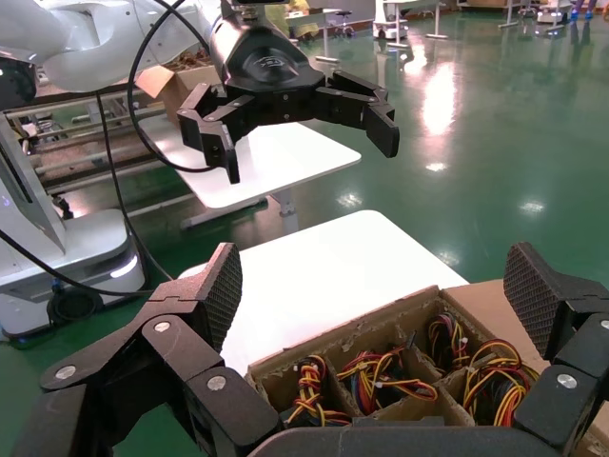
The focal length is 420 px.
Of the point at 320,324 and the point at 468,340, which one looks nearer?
the point at 468,340

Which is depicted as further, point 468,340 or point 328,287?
point 328,287

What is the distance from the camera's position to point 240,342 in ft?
2.497

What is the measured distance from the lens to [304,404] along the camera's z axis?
0.373 m

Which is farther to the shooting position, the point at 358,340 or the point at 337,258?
the point at 337,258

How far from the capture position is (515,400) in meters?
0.366

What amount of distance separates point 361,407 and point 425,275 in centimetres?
52.3

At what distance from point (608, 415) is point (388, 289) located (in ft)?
1.676

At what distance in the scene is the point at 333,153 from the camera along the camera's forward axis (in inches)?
60.08

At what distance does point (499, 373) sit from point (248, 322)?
1.674 ft

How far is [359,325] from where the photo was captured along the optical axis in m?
0.472

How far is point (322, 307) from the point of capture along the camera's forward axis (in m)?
0.820

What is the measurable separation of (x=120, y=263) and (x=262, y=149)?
75.4cm

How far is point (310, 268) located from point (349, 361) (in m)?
0.475

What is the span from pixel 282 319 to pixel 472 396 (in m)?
0.459

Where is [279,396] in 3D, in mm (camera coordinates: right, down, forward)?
(-26, 179, 444)

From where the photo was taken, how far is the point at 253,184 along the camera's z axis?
136.4 cm

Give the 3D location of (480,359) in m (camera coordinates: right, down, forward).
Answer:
(0.186, 0.138, 0.420)

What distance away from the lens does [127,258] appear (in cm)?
179.3

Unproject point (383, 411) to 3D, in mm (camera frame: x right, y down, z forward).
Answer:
(76, 174, 385)

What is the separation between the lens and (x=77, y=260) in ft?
5.311
